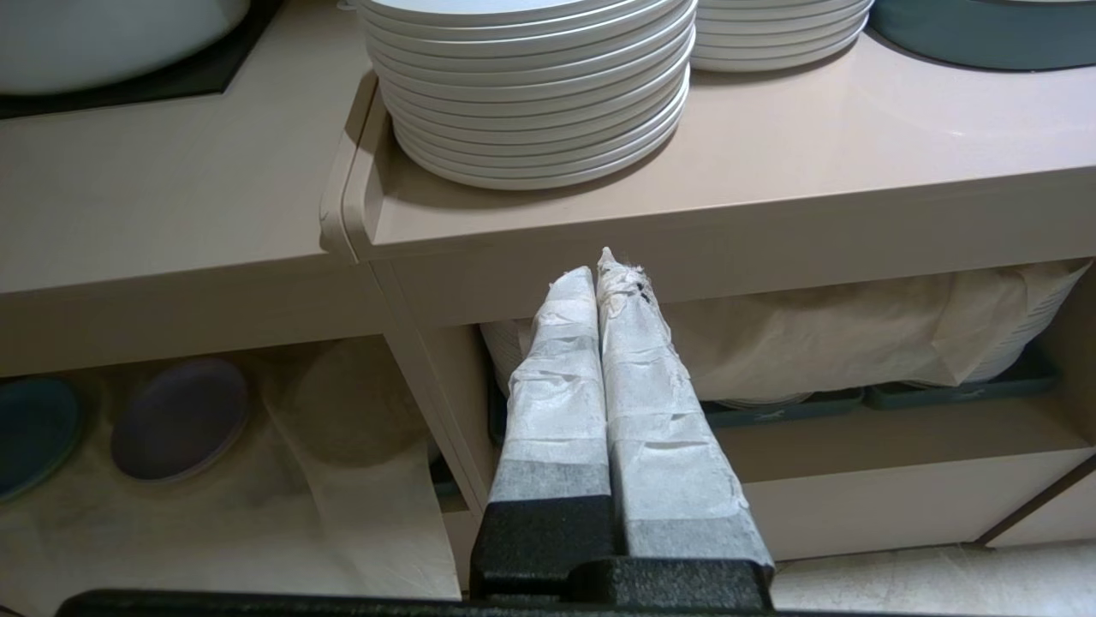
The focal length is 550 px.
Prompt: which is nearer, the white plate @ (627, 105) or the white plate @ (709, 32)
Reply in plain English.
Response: Between the white plate @ (627, 105) and the white plate @ (709, 32), the one that comes first in depth is the white plate @ (627, 105).

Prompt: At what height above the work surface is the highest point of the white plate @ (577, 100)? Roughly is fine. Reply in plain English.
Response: Measured up from the work surface, the highest point of the white plate @ (577, 100) is at 70mm.

